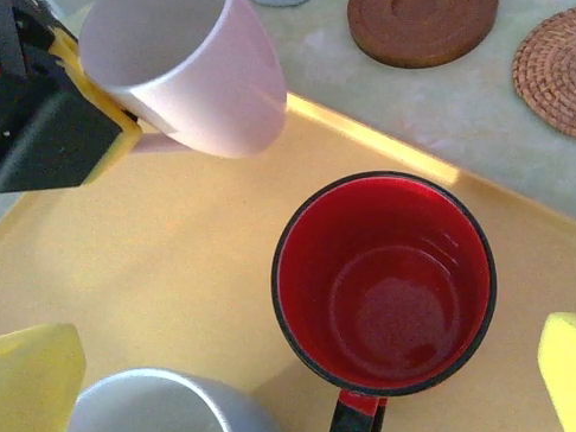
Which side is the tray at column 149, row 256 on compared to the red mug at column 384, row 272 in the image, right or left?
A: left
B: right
A
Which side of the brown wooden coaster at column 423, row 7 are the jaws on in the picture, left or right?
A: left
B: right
A
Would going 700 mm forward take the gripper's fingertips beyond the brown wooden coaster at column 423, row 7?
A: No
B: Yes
B
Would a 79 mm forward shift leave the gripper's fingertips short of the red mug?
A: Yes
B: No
A
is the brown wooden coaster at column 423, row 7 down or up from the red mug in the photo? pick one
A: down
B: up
B
